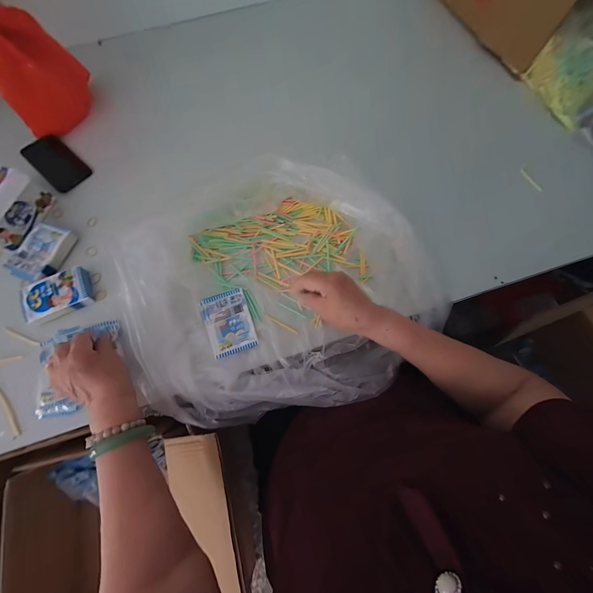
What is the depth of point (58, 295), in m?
0.434
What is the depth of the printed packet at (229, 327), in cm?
42.9
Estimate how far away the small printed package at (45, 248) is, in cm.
46.9
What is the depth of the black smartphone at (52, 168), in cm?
54.7
